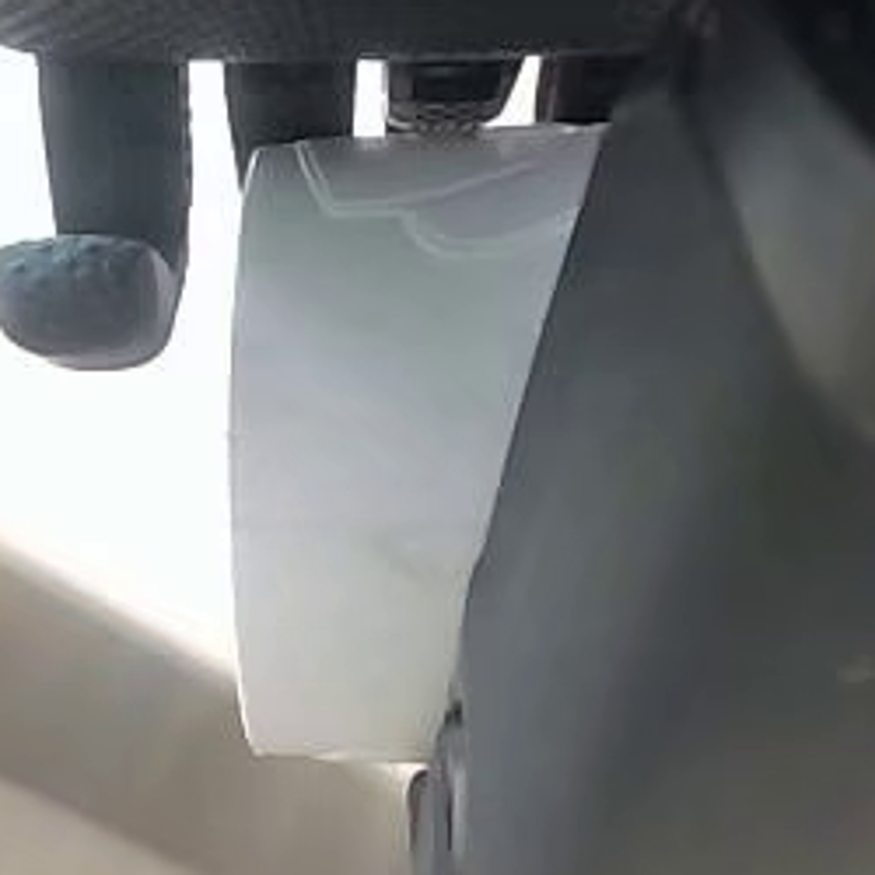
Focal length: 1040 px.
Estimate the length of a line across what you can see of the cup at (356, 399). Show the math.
Actual size ≈ 6.6 cm
Endpoints: (261, 749), (429, 135)
Size in the image = √((429 − 261)² + (749 − 135)²) = 637 px
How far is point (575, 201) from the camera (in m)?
0.099
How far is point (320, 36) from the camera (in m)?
0.070
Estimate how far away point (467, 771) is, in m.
0.087
